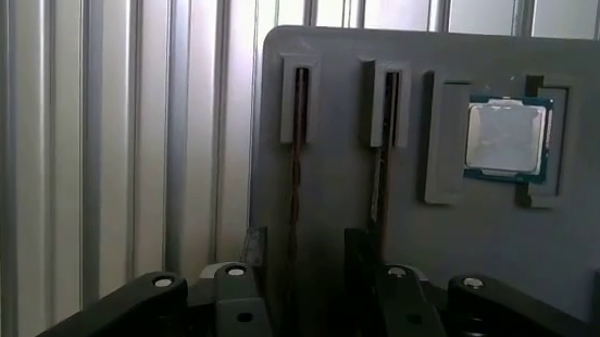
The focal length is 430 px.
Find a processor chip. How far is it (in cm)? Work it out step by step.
Location: (508, 127)
Edge pixels: (505, 180), (511, 98)
Size in pixels = sqrt((511 - 505)**2 + (180 - 98)**2) = 82 px
True size ~ 3.7 cm
Depth = focal length * true size / size in pixels = 430 * 3.7 / 82 = 19.4 cm
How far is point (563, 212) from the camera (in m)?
0.197
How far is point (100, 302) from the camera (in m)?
0.096
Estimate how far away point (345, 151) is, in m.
0.192
